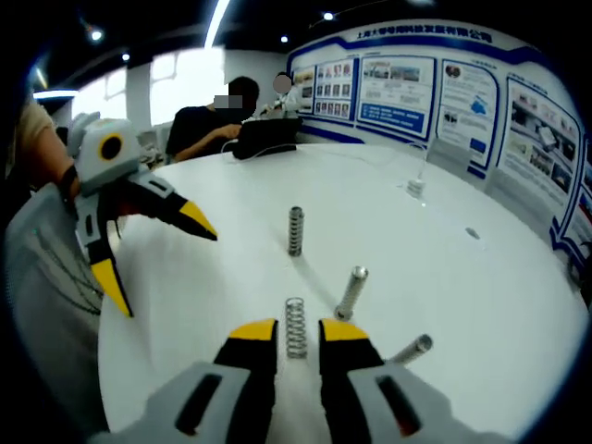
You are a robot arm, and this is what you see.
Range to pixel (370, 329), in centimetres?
14.4 cm

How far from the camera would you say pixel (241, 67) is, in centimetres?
318.7 cm

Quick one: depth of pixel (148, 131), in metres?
2.882 m

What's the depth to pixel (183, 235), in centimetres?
23.8 cm

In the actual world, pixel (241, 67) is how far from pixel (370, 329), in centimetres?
504.5 cm

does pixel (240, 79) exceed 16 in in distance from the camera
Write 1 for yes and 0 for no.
1

